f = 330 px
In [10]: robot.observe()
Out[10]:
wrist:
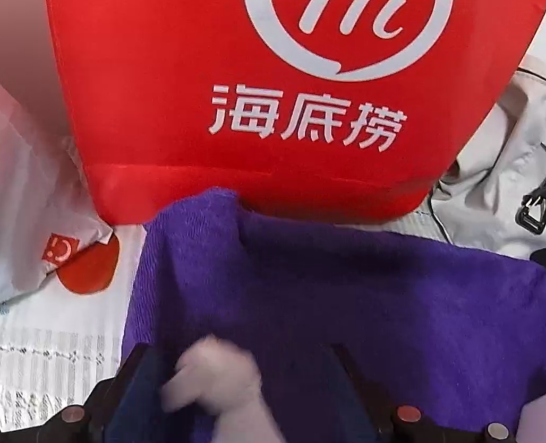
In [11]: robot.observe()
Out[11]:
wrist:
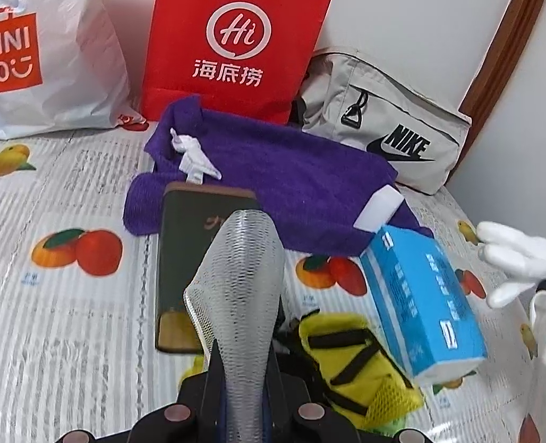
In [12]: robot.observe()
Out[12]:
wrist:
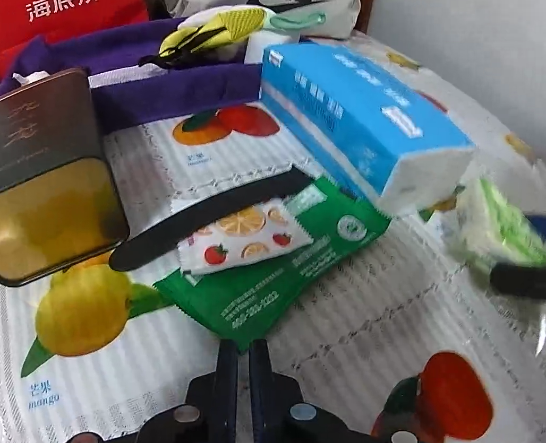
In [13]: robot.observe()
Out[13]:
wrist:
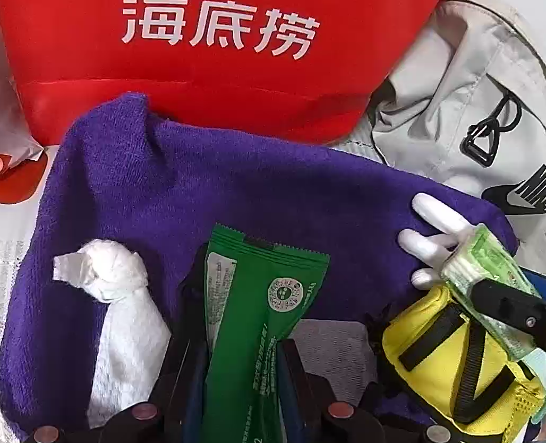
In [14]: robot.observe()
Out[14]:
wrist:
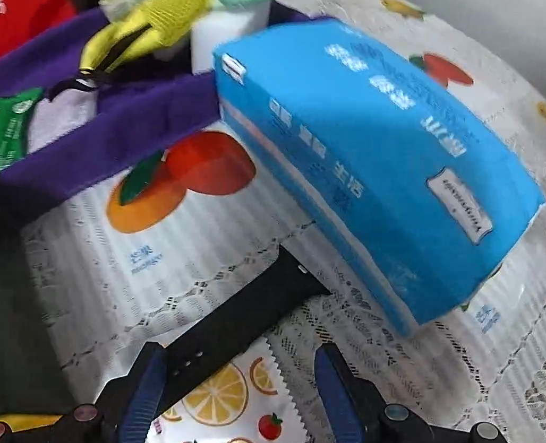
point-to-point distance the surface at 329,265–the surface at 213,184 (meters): 0.07
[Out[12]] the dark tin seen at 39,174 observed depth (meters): 0.11
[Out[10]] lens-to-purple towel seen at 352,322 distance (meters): 0.19
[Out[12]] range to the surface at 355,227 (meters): 0.18
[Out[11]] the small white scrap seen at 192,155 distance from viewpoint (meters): 0.36
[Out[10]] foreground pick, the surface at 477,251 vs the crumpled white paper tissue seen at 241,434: crumpled white paper tissue seen at 241,434
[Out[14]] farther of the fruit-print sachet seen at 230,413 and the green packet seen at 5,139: green packet
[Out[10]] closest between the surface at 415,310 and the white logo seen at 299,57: white logo seen at 299,57
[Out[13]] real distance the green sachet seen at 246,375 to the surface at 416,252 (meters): 0.15
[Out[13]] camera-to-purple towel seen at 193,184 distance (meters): 0.18
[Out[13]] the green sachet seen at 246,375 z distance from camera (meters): 0.11
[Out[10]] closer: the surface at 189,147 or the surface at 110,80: surface at 110,80
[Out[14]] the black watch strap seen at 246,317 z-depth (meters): 0.13
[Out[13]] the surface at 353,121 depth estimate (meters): 0.23
